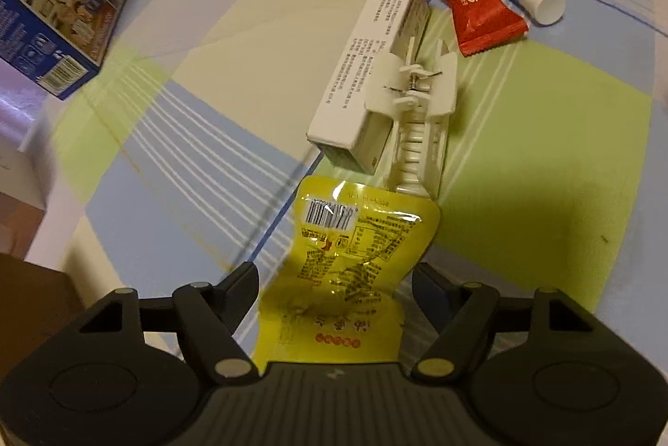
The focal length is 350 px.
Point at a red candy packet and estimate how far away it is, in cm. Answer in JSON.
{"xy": [484, 23], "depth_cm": 18.2}
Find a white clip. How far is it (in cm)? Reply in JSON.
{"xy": [417, 96], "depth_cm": 14.7}
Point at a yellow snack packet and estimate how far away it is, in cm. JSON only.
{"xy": [330, 308], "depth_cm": 15.1}
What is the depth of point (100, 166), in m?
0.26
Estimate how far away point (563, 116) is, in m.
0.16
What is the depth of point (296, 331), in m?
0.15
